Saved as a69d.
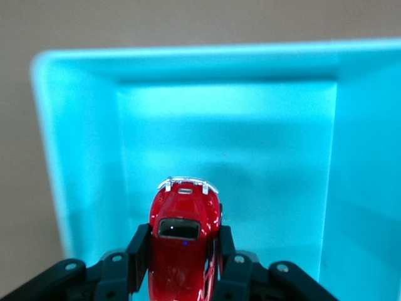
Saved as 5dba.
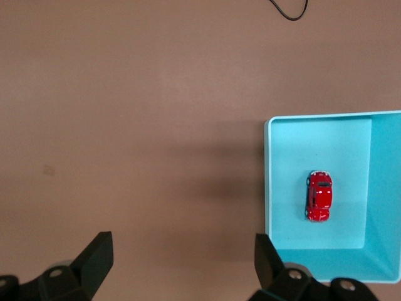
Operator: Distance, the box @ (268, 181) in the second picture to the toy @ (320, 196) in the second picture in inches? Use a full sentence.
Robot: The actual distance between the box @ (268, 181) in the second picture and the toy @ (320, 196) in the second picture is close to 5.2 inches.
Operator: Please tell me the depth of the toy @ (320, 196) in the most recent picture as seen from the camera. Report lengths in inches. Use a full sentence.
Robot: The depth of the toy @ (320, 196) in the most recent picture is 19.4 inches.
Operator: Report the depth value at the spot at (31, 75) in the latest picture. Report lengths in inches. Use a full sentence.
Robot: As far as I can tell, the spot at (31, 75) in the latest picture is 21.4 inches from the camera.
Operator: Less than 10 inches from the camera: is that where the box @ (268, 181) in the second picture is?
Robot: no
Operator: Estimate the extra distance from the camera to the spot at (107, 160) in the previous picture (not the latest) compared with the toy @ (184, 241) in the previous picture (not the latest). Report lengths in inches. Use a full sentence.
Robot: The offset in depth of the spot at (107, 160) in the previous picture (not the latest) relative to the toy @ (184, 241) in the previous picture (not the latest) is 3.5 inches.
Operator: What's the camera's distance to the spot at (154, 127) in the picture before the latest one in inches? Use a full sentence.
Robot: The spot at (154, 127) in the picture before the latest one lies at roughly 9.7 inches from the camera.
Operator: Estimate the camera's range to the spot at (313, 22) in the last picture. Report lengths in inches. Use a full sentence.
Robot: The spot at (313, 22) in the last picture appears at a camera distance of 18.8 inches.
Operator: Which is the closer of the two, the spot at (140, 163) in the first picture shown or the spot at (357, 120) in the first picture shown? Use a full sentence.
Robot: Looking at the spot at (140, 163) in the first picture shown and the spot at (357, 120) in the first picture shown, the camera sits closer to the spot at (357, 120) in the first picture shown.
